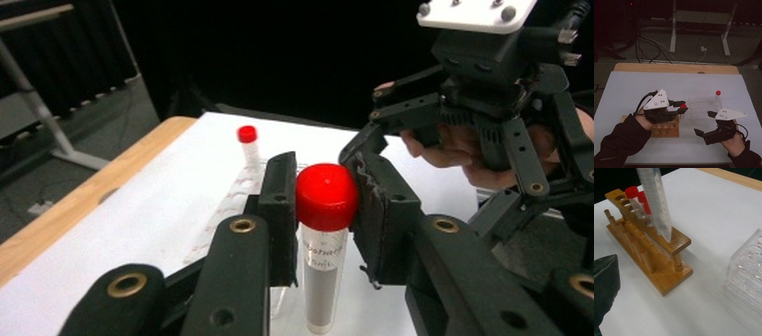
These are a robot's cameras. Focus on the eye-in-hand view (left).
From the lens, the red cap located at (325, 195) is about eight centimetres away.
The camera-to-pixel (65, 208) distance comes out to forty-six centimetres.
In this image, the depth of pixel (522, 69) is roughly seventeen centimetres.
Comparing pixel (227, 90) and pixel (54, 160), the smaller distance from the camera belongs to pixel (227, 90).
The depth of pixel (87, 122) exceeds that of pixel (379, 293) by one hundred sixty-two centimetres.
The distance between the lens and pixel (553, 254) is one hundred six centimetres.
